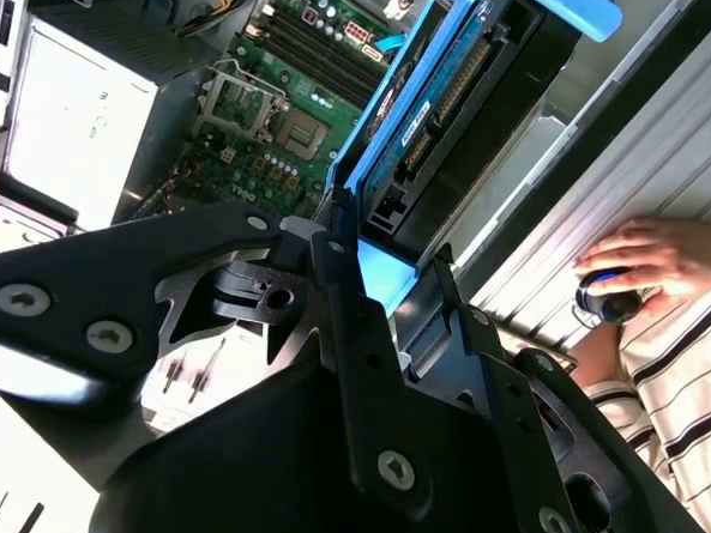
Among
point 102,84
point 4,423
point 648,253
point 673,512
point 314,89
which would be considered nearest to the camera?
point 4,423

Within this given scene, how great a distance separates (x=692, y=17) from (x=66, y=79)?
1.201 feet

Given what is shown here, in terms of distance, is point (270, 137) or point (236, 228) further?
point (270, 137)

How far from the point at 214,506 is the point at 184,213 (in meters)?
0.063

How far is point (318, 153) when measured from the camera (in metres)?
0.459

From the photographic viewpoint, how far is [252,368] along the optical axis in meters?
0.625

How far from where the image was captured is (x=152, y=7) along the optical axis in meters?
0.407

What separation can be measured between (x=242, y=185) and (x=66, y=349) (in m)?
0.432

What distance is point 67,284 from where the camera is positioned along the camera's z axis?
71mm

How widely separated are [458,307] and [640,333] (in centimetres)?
58.1

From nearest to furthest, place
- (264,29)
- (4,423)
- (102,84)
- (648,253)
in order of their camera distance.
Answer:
(4,423) → (102,84) → (264,29) → (648,253)

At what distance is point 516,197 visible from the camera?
1.033 feet

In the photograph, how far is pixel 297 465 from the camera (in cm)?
6.6

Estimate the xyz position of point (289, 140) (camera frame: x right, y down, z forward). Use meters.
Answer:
(-0.063, -0.119, 0.451)

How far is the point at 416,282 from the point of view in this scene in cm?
15.0

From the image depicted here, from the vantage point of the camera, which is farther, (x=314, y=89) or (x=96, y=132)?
(x=314, y=89)

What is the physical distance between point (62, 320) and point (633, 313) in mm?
551

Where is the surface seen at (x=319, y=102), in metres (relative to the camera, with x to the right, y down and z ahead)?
(-0.032, -0.148, 0.428)

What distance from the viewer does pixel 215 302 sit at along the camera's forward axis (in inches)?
4.10

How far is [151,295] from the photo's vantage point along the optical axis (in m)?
0.076

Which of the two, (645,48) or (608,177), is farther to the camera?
(608,177)

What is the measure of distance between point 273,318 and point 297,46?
1.180 feet

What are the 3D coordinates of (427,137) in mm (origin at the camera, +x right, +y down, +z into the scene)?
(20, -37, 135)
